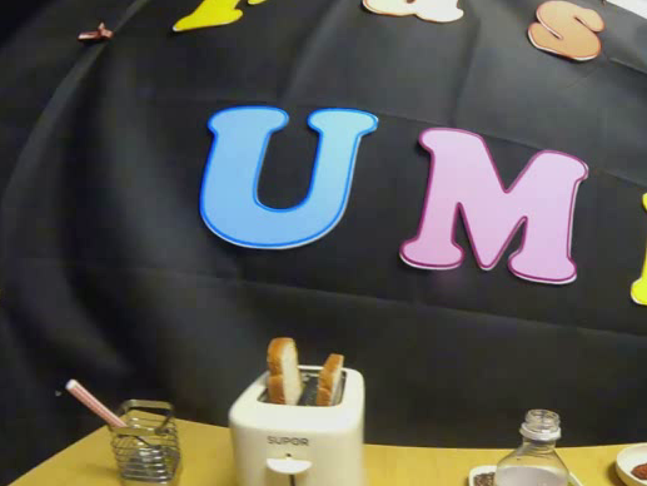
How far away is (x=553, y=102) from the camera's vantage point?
772 millimetres

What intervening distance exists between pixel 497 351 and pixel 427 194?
355mm

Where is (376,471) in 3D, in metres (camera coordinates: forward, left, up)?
(0.475, -0.049, -0.349)

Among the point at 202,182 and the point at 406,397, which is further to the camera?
the point at 202,182

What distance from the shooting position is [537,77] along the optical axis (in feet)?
2.577

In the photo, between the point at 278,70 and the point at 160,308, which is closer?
the point at 160,308

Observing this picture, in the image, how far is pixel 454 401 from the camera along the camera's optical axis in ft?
2.154

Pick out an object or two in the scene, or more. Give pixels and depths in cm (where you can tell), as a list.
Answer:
- white toaster (298,456): 30.8 cm
- wire holder (147,446)
- small white dish (483,484)

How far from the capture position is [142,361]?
27.48 inches

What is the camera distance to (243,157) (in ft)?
2.466

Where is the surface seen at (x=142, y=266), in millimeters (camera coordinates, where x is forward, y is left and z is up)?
(723, 349, -25)

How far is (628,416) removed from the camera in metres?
0.641

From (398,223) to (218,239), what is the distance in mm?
321

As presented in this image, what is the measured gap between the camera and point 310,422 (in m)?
0.322

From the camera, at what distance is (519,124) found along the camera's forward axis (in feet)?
2.483

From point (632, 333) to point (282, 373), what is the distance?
749mm

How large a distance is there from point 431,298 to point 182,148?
0.589 metres
